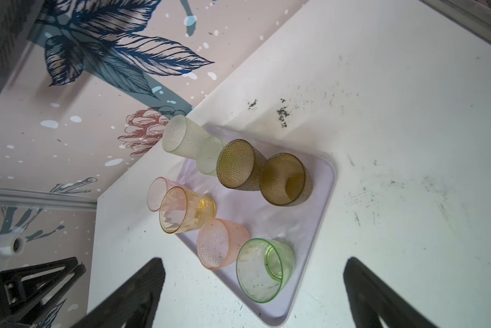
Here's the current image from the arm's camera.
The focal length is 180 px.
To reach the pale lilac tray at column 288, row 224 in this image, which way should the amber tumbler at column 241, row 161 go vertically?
down
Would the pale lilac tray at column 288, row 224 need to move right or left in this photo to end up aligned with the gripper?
left
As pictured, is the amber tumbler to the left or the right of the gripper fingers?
left
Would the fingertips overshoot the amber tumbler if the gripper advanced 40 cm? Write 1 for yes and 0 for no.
1
